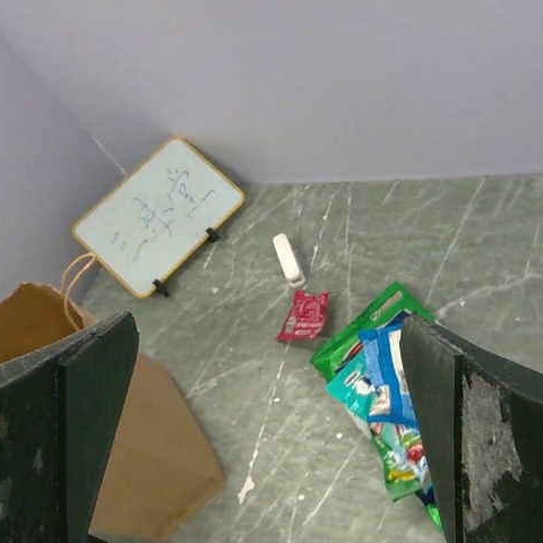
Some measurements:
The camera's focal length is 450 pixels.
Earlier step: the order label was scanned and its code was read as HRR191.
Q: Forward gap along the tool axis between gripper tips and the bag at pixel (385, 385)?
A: 13.7 cm
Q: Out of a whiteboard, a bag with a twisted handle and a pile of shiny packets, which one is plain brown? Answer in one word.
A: Bag
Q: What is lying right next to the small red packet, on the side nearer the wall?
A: A white, stick-like object is lying next to the red packet.
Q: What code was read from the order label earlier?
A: The code read from the order label was HRR191.
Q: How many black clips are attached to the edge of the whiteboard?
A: Two clips
